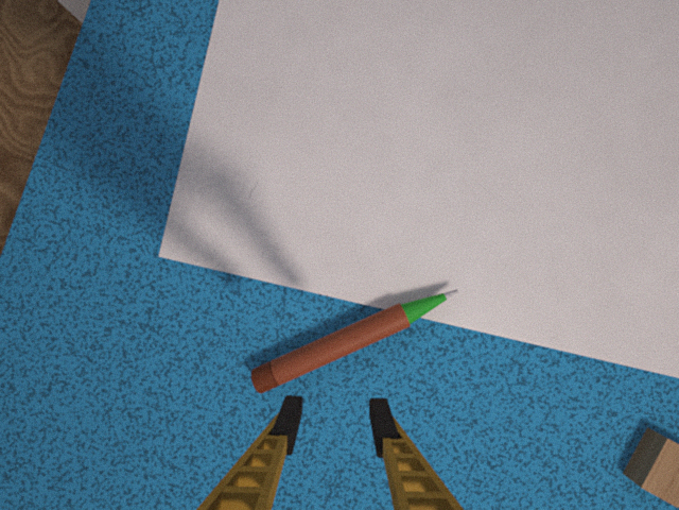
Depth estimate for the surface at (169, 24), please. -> 23.1 cm.
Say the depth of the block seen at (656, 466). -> 21.7 cm.
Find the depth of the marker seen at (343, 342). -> 21.4 cm.
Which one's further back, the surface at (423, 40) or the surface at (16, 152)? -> The surface at (16, 152).
